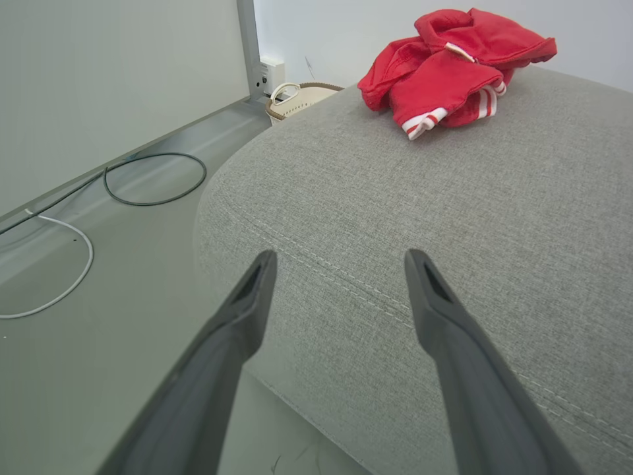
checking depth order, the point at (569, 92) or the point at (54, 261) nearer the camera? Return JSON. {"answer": "point at (569, 92)"}
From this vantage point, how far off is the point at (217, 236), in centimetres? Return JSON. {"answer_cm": 25.0}
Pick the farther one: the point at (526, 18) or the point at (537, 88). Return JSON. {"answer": "point at (526, 18)"}
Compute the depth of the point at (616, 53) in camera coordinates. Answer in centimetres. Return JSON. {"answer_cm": 47.9}
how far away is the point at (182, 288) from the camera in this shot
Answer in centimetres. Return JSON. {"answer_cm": 51.6}
